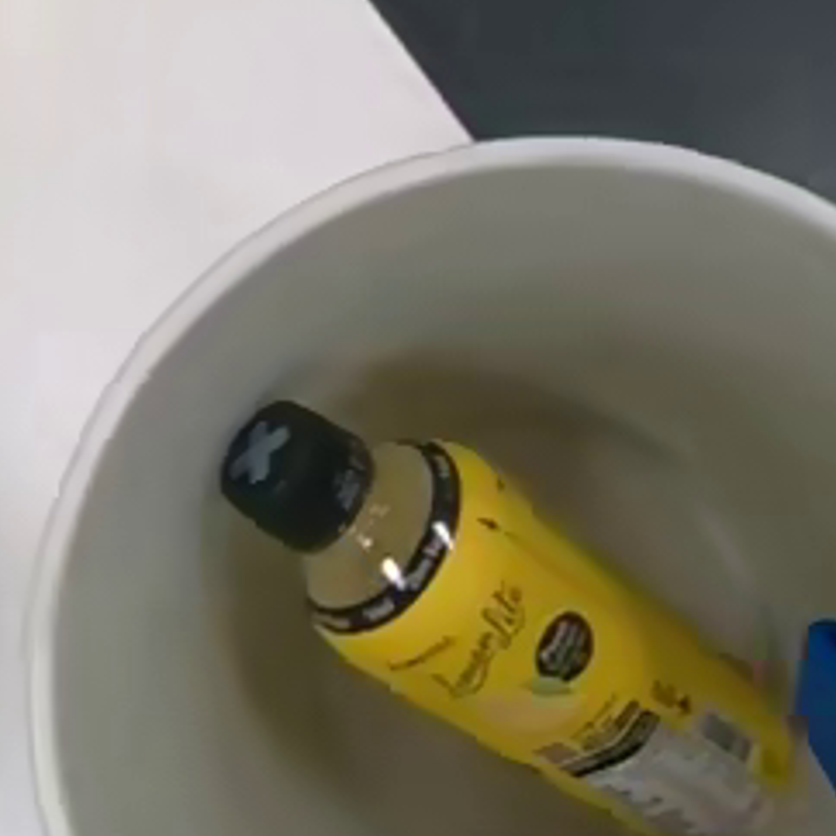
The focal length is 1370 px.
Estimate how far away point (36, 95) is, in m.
0.563
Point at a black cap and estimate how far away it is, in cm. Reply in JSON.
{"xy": [295, 475], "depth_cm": 32.7}
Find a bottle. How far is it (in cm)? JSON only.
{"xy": [433, 575], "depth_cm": 33.1}
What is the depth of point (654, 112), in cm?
129.6
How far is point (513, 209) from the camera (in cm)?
30.2
